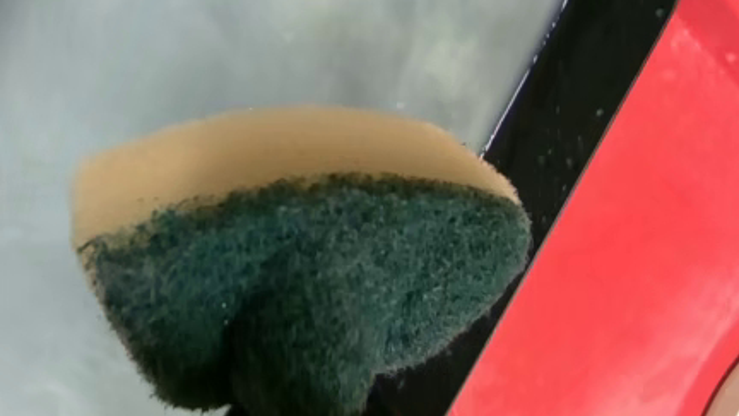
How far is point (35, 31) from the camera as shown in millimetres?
132

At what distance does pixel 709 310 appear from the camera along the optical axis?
12.83 inches

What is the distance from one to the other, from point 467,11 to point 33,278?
0.16m

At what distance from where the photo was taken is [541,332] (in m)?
0.26

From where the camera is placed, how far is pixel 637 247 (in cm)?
27.8

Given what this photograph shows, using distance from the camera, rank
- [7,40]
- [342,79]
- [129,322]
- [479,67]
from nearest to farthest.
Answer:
[129,322]
[7,40]
[342,79]
[479,67]

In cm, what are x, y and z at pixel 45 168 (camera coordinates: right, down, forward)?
(-8.8, -1.1, 14.2)

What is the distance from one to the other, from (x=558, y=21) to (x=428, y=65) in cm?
5.5

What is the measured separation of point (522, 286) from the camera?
0.815ft

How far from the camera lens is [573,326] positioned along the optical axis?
0.27 meters

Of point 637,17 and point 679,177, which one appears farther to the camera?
point 679,177

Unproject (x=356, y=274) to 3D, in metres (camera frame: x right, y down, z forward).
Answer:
(-0.002, 0.009, 0.073)

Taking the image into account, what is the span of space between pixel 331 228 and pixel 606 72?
6.00 inches

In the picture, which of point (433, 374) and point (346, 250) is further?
point (433, 374)

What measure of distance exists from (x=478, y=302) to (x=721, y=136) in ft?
0.82

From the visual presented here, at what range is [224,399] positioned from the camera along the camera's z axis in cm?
7.7

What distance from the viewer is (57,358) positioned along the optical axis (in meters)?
0.16

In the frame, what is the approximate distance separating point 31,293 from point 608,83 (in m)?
0.19

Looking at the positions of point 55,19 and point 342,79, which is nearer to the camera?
point 55,19

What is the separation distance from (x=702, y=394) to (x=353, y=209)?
1.191ft

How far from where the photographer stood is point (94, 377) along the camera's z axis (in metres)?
0.17

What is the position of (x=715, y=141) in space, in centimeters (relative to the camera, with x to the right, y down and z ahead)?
(16.6, -3.2, 28.1)

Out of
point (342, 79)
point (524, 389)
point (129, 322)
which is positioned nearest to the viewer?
point (129, 322)
